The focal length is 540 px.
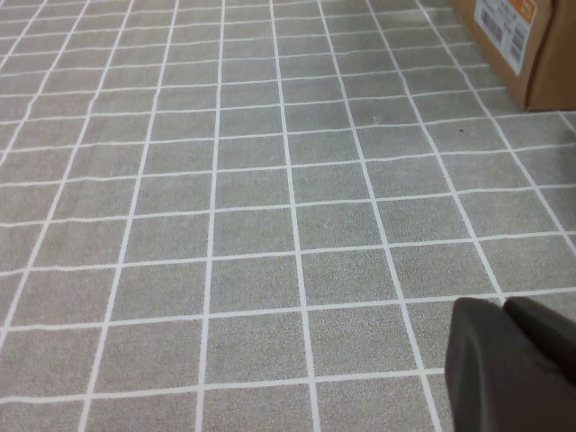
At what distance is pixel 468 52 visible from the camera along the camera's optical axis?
1.529 ft

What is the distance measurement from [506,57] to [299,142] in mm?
173

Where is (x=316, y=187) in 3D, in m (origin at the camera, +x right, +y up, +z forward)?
(0.020, 0.026, 0.341)

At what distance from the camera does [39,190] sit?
351 mm

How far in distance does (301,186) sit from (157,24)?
0.294 m

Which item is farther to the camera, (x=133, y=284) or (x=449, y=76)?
(x=449, y=76)

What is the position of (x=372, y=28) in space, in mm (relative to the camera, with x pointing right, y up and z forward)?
(81, 186, 511)

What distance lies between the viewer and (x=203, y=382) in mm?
244

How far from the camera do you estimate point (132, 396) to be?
0.240 meters

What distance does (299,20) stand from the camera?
532 mm

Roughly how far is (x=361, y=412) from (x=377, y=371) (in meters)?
0.022

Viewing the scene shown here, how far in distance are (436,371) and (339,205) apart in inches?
4.71

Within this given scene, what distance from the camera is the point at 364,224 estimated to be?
0.315 meters

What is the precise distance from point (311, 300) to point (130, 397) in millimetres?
96

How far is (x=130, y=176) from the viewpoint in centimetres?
35.9

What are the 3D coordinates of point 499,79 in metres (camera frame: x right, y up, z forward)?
(0.167, 0.116, 0.429)

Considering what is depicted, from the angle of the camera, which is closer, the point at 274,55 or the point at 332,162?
the point at 332,162

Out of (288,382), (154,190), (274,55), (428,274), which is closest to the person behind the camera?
(288,382)

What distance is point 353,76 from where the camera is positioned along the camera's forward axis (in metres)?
0.445

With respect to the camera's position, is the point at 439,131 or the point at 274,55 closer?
the point at 439,131

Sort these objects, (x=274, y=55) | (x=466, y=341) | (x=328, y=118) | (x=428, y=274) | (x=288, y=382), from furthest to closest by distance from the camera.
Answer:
(x=274, y=55)
(x=328, y=118)
(x=428, y=274)
(x=288, y=382)
(x=466, y=341)

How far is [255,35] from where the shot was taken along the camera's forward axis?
1.674 feet
